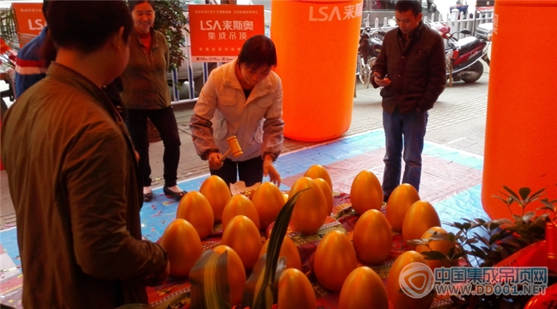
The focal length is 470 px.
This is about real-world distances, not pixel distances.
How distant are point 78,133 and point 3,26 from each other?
3.20 meters

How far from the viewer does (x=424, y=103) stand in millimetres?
2764

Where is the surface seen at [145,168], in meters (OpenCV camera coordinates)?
(-0.91, 0.09, 3.18)

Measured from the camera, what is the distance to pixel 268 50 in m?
1.85

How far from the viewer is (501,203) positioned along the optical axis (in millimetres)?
2561

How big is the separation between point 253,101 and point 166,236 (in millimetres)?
1046

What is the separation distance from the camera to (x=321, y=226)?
58.4 inches

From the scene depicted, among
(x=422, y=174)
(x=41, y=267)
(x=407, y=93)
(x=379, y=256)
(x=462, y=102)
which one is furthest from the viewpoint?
(x=462, y=102)

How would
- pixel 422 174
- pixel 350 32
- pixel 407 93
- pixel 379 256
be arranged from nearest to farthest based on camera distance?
pixel 379 256 < pixel 407 93 < pixel 422 174 < pixel 350 32

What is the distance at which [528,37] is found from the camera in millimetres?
2156

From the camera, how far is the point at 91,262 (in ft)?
2.97

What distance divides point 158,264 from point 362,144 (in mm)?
3501

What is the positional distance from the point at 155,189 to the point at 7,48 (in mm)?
1458

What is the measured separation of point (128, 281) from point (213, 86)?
1275 millimetres

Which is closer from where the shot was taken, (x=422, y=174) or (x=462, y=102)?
(x=422, y=174)

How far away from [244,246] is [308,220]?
0.23m

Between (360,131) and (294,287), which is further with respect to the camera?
(360,131)

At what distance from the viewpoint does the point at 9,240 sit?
8.50ft

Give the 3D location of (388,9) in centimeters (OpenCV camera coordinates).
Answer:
(197, -258, 835)

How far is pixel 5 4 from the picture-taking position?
3602mm

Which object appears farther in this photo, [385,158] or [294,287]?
[385,158]

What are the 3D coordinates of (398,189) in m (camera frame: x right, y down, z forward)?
(0.40, 0.12, 1.56)

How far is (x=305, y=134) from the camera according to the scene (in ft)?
14.6
